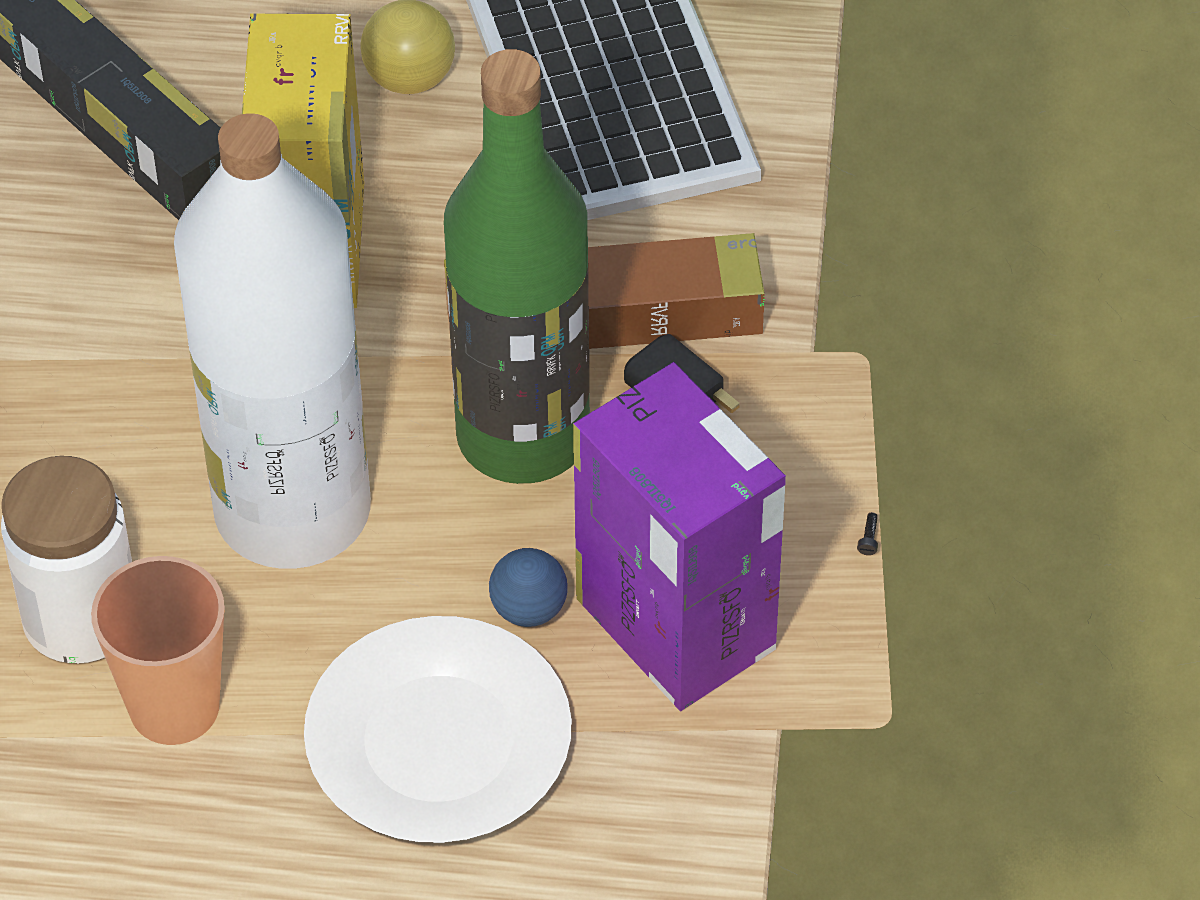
Q: How wide does the bottle seen at (274, 354) measure in centimetres?
A: 9
Q: Which is more close to camera, the bottle seen at (274, 354) or the ball seen at (407, 46)?
A: bottle
Q: How far away from the viewer does the box seen at (677, 535) sit in centimetres?
A: 194
